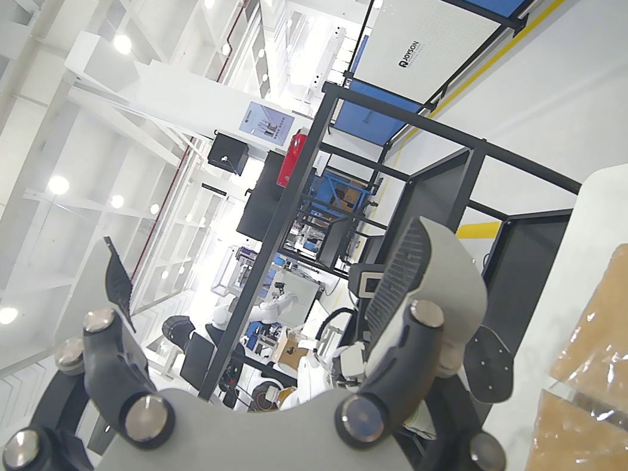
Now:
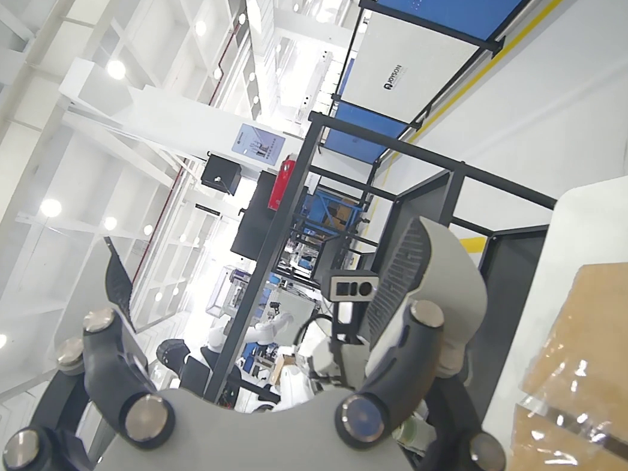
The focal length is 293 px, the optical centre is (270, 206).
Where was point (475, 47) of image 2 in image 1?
[496, 24]
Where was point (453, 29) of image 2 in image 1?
[474, 4]
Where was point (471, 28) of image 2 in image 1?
[493, 4]
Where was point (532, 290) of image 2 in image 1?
[552, 274]
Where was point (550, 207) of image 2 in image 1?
[573, 190]
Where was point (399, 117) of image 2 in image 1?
[413, 97]
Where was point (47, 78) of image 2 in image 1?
[52, 52]
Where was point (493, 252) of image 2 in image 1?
[506, 237]
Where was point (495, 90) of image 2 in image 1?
[514, 70]
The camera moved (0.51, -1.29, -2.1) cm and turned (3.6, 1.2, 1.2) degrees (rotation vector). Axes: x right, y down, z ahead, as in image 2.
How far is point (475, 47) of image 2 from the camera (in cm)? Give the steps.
Same point in image 1: (496, 24)
Lens distortion: too large to triangulate
Estimated depth ≈ 224.0 cm
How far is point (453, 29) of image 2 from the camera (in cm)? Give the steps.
Same point in image 1: (474, 4)
Lens distortion: too large to triangulate
Estimated depth ≈ 217.5 cm
